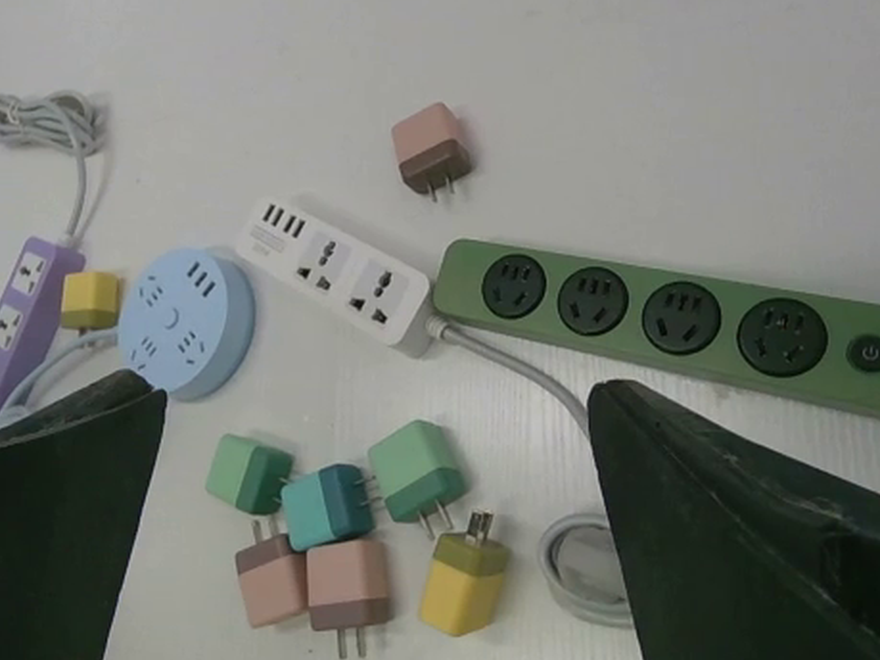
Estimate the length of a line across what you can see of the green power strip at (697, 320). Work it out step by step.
Physical span ≈ 4.6 cm
Opposite edges: (689, 372), (705, 277)
Apparent span = √((705 - 689)² + (372 - 277)²) = 96 px
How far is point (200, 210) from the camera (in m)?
0.595
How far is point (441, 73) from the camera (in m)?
0.512
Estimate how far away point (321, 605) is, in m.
0.422
